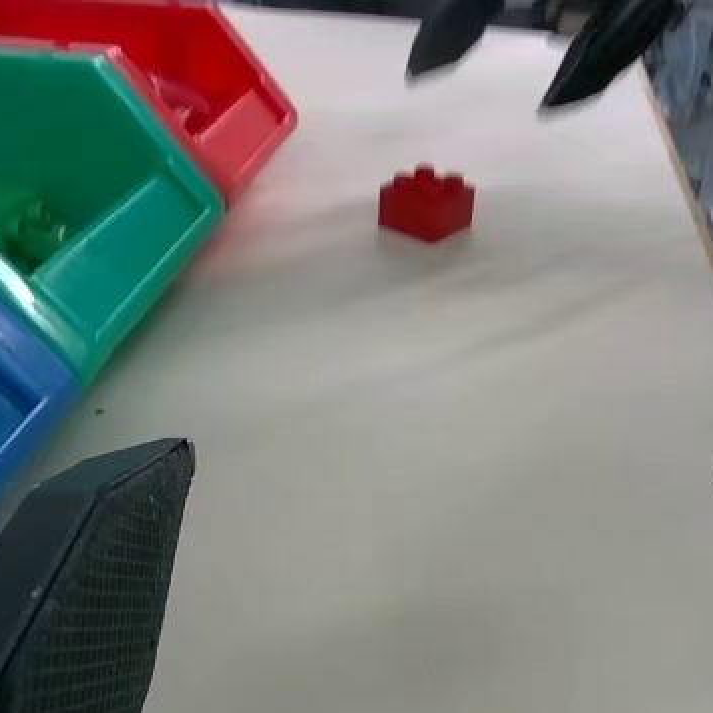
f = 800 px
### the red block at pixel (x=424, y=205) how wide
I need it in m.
It measures about 0.027 m.

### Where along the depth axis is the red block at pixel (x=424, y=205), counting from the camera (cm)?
I'd estimate 33.4 cm.

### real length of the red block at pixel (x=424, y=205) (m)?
Roughly 0.041 m at its longest.

